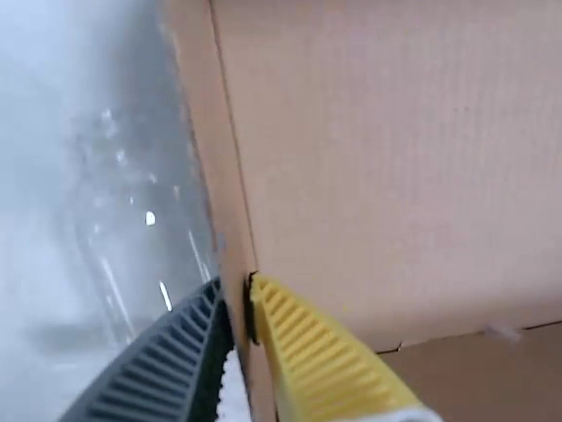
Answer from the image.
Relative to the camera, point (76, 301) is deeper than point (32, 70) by 3.7 centimetres.
